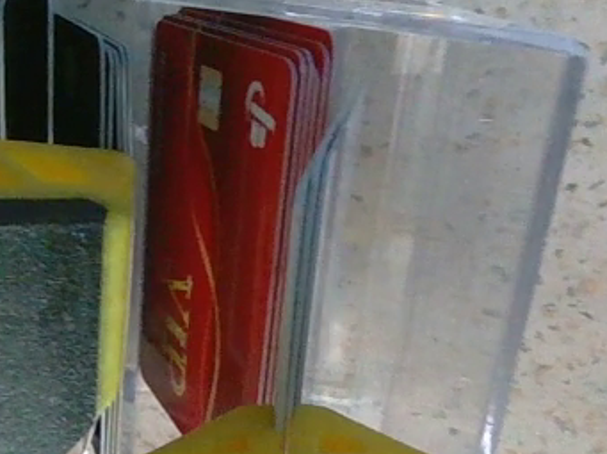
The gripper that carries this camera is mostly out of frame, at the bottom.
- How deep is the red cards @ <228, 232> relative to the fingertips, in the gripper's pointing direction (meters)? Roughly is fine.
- 0.04 m.
